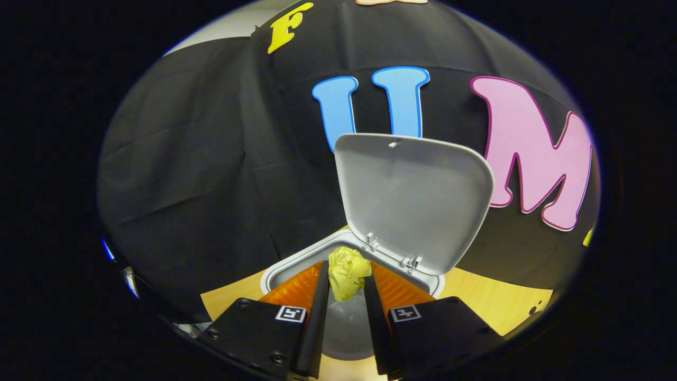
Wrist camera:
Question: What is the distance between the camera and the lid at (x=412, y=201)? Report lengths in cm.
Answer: 16.5 cm

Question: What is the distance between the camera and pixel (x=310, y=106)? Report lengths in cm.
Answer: 37.8 cm

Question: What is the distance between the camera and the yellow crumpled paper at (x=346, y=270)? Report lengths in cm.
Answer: 11.7 cm

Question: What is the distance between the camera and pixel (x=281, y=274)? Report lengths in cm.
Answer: 21.5 cm

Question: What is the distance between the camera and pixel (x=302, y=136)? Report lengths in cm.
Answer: 44.9 cm

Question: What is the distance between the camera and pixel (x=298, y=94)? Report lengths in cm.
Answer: 35.9 cm

